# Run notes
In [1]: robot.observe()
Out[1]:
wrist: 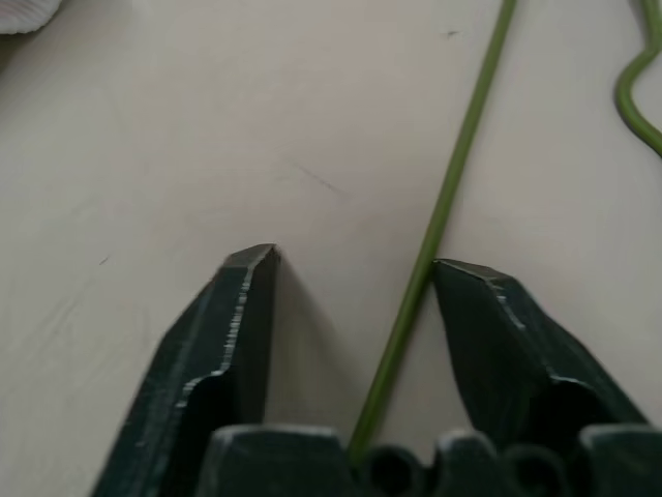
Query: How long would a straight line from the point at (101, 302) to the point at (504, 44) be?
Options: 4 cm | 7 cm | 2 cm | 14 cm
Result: 14 cm
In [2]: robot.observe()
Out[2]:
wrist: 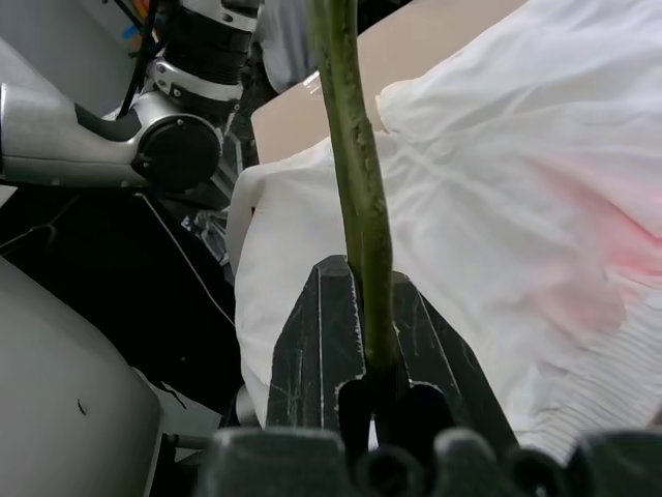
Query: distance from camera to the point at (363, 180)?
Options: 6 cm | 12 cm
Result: 6 cm
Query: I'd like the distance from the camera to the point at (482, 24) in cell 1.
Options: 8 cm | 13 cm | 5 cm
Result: 13 cm
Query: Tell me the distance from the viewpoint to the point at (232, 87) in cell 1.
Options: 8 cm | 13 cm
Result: 13 cm
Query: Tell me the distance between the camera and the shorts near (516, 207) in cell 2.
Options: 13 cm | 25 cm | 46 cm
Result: 25 cm
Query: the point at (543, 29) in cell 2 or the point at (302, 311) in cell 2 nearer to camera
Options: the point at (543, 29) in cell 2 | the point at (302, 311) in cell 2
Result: the point at (302, 311) in cell 2
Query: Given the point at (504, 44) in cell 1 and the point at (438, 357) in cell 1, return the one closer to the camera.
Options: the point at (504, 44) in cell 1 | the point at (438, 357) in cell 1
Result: the point at (438, 357) in cell 1
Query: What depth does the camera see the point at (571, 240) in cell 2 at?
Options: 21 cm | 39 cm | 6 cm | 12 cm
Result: 21 cm
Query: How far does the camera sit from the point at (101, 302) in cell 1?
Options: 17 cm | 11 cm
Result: 11 cm
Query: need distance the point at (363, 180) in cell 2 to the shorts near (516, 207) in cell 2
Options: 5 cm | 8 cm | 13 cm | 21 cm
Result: 21 cm
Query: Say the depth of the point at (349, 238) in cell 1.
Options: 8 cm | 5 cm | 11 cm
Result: 11 cm
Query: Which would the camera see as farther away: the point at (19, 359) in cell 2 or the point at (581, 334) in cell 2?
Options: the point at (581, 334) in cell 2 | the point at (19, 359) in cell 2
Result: the point at (19, 359) in cell 2
